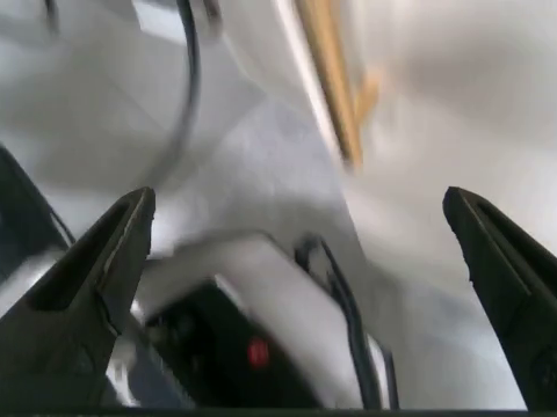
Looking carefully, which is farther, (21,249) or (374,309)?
(374,309)

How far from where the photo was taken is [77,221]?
93.5 centimetres

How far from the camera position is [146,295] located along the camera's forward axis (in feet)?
2.150

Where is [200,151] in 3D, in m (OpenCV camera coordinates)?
(-0.223, -0.164, 1.072)

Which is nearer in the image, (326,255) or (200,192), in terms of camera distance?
(326,255)

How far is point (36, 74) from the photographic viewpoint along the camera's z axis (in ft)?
2.212

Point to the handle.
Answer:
(331,81)

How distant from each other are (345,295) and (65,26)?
67.6 cm

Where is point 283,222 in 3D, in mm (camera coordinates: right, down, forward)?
(13, 36, 949)

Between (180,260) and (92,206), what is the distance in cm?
40.5

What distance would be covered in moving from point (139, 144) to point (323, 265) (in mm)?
547

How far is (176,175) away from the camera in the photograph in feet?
3.517

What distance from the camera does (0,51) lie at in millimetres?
616

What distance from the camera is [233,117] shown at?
3.533 feet

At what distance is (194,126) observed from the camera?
1.001 metres

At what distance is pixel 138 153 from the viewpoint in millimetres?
936

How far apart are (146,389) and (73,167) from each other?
58.2 cm

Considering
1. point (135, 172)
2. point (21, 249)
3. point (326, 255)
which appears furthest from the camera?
point (135, 172)
